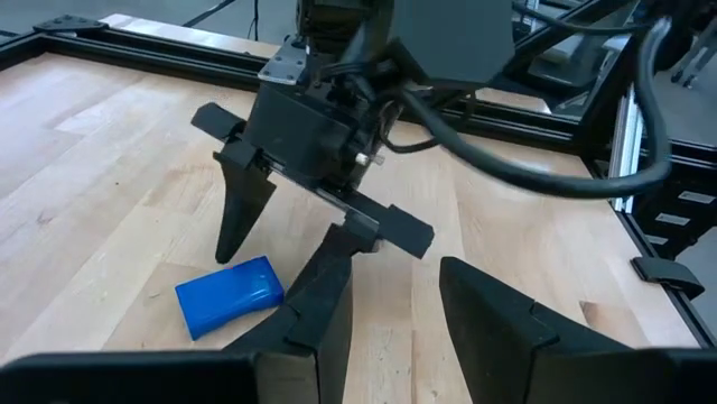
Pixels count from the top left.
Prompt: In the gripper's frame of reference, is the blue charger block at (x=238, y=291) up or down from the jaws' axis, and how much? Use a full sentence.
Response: The up/down offset of the blue charger block at (x=238, y=291) from the tool axis, in the end effector's frame, is 8.0 centimeters down.

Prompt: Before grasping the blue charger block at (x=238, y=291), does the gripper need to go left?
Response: Yes

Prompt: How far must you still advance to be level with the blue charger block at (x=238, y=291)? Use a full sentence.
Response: The gripper's remaining advance to be level with the blue charger block at (x=238, y=291) is 11.0 centimeters.

